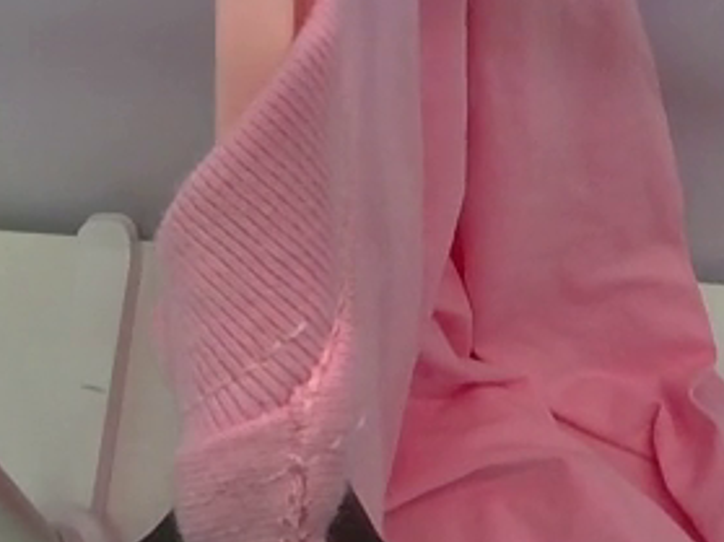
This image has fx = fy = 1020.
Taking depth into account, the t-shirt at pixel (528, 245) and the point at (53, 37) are 22.6 cm apart.
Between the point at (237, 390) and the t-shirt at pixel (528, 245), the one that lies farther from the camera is the t-shirt at pixel (528, 245).
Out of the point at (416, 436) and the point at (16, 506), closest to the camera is the point at (16, 506).
